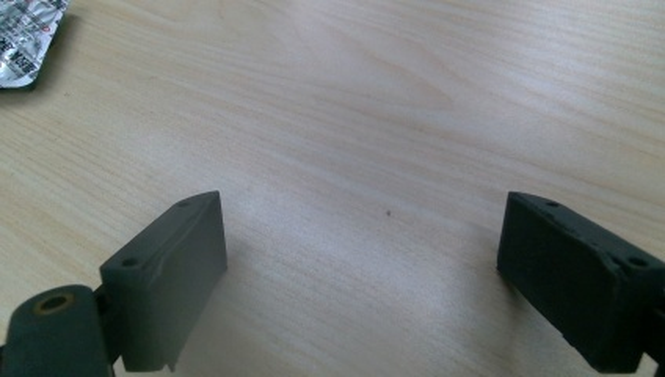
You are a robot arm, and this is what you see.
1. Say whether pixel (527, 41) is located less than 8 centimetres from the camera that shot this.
No
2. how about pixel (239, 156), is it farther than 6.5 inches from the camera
No
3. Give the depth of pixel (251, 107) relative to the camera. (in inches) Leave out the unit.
5
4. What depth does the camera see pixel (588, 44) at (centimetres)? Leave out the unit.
15
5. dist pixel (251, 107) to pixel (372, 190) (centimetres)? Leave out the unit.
6
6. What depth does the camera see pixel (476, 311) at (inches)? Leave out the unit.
4
